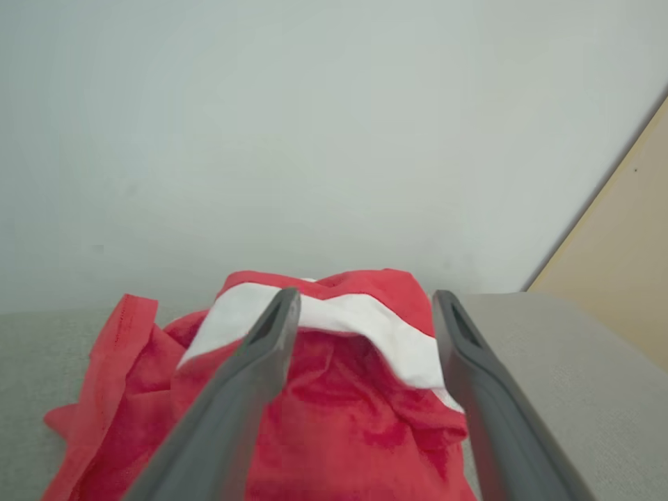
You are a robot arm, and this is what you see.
- distance from camera to the spot at (x=282, y=267): 62.2 cm
- closer one (the spot at (x=69, y=338), the spot at (x=46, y=252)): the spot at (x=69, y=338)
- the spot at (x=27, y=53) distance from viewpoint: 35.8 cm
- the spot at (x=272, y=252) depth estimate: 59.9 cm
- depth of the spot at (x=37, y=483): 16.5 cm
